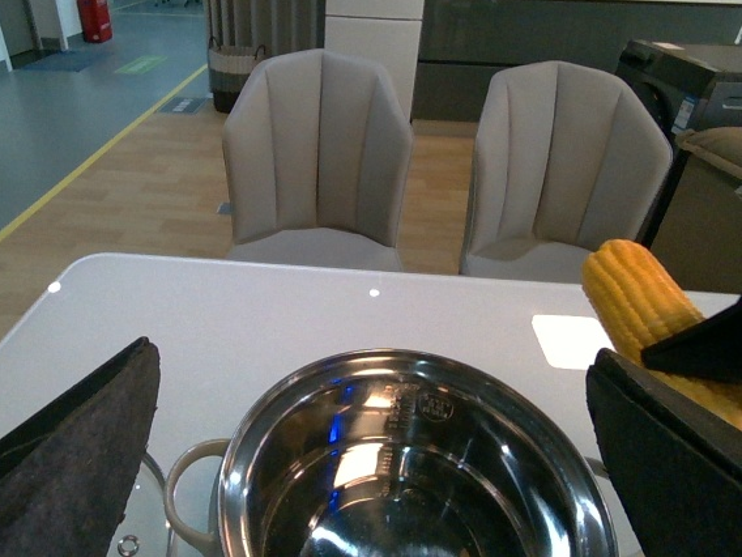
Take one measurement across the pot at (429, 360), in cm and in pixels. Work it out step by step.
Physical span ≈ 26.9 cm
Edge pixels: (186, 453), (578, 453)
Span in pixels = 578 − 186 = 392 px
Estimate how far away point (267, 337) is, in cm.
66.1
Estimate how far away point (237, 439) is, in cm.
35.5
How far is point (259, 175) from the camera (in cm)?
136.2
